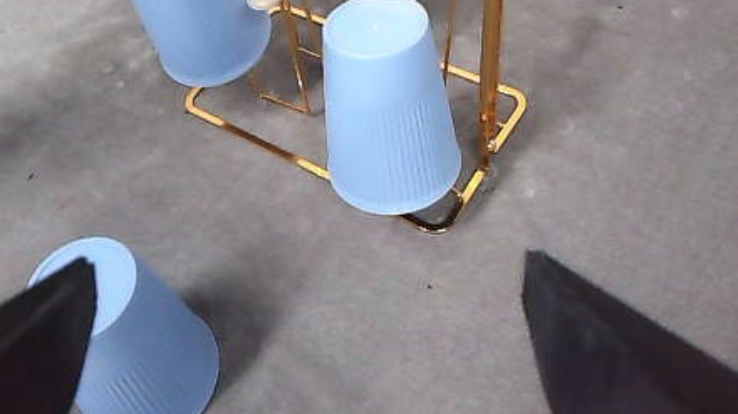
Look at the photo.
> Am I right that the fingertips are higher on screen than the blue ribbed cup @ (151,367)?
Yes.
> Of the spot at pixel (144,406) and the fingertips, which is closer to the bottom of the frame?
The spot at pixel (144,406).
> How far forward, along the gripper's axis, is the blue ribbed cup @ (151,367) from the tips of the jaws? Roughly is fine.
20 centimetres.
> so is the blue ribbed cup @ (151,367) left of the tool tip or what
Yes.
